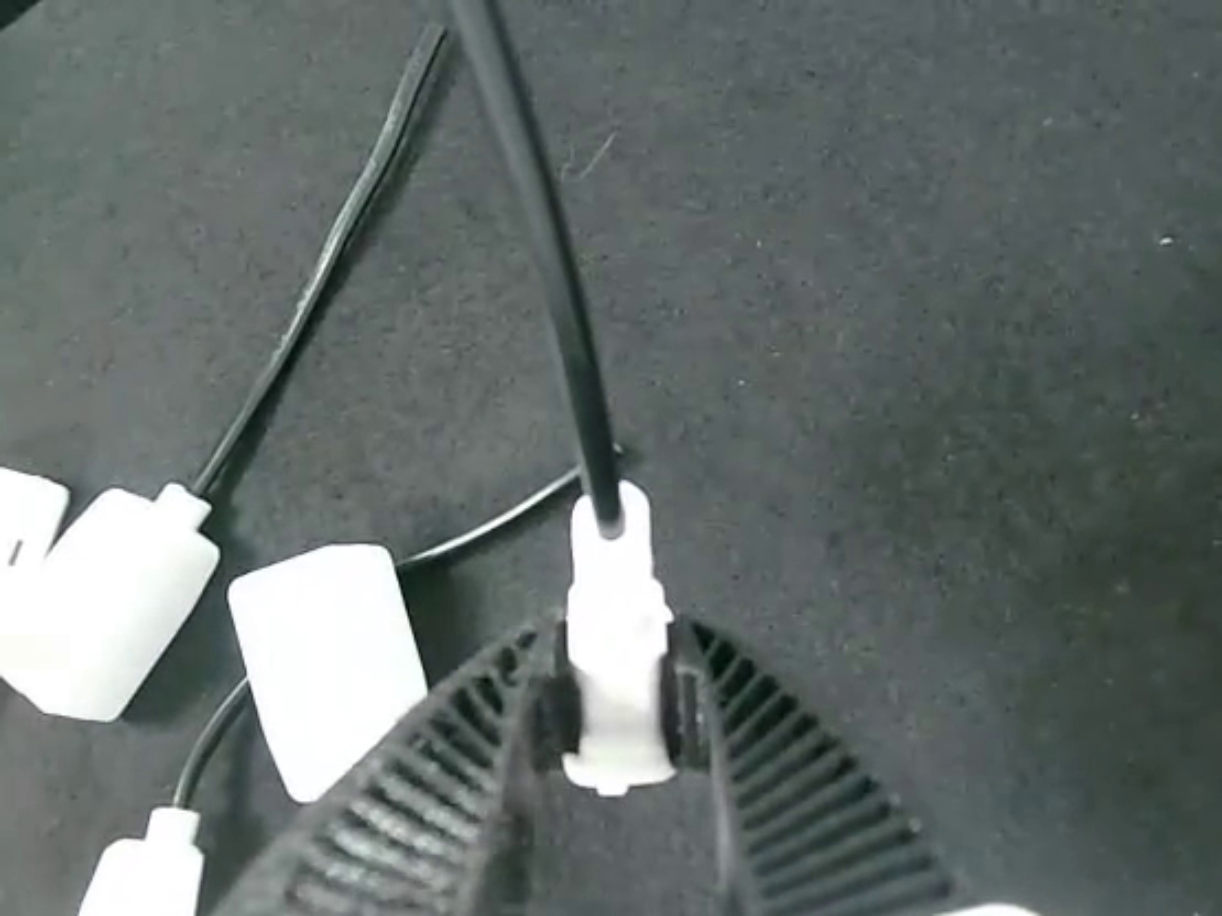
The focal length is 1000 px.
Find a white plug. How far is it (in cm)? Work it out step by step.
Pixel: (619, 615)
Opposite edges: (566, 639), (666, 639)
Apparent size = 666 - 566 = 100 px
Physical size ~ 1.2 cm
Distance from the camera = focal length * physical size / apparent size = 1000 * 1.2 / 100 = 12.0 cm
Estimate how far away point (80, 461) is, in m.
0.263
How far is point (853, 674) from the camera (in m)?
0.187
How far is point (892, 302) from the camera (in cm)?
19.9
